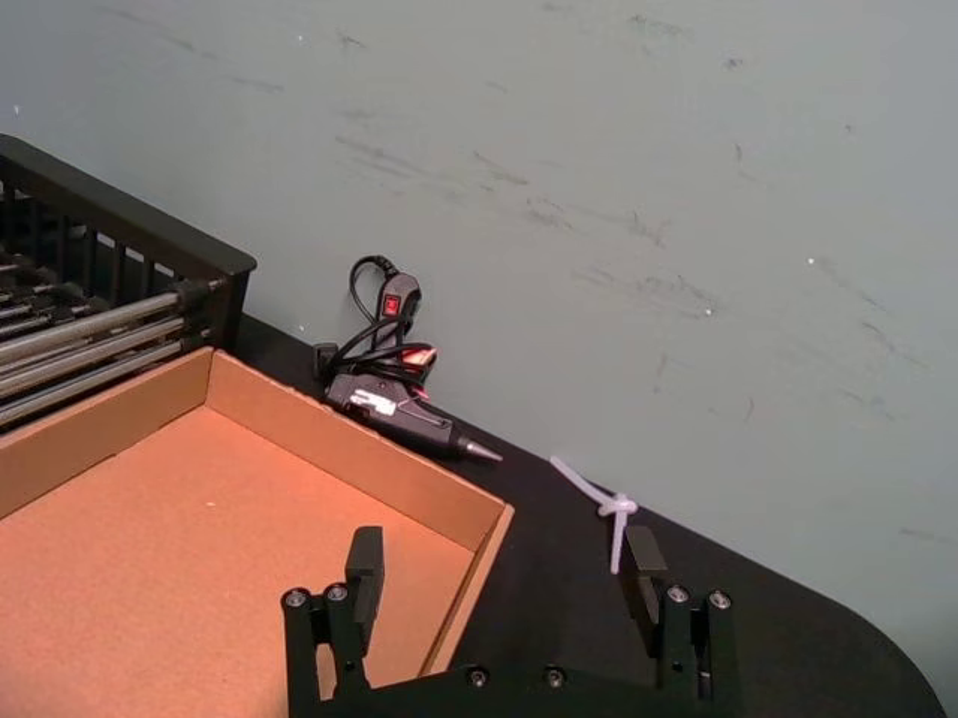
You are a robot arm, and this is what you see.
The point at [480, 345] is 6.2 centimeters above the work surface.
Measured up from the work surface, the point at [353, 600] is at 11.8 centimeters.
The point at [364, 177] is 14.0 centimeters above the work surface.
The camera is 23.9 centimeters above the work surface.
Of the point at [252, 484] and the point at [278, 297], the point at [252, 484] is lower.
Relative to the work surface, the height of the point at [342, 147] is 15.3 centimeters.
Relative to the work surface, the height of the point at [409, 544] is 0.0 centimeters.
